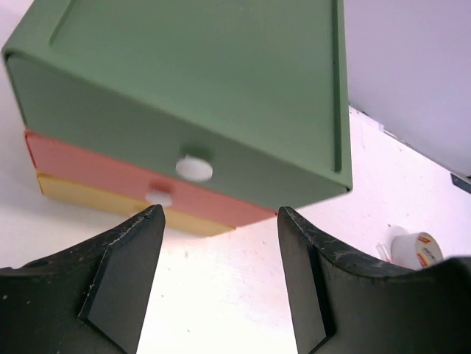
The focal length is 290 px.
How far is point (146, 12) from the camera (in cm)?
14.5
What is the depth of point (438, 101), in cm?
57.8
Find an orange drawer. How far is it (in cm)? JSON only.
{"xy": [62, 160], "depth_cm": 19.6}
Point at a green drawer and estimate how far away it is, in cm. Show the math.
Pixel: (234, 84)
Edges: (19, 104), (346, 104)
Apparent span = 346 - 19 = 327 px
Real span: about 19.2 cm
Distance = focal length * real span / apparent span = 290 * 19.2 / 327 = 17.0 cm
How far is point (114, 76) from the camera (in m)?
0.125
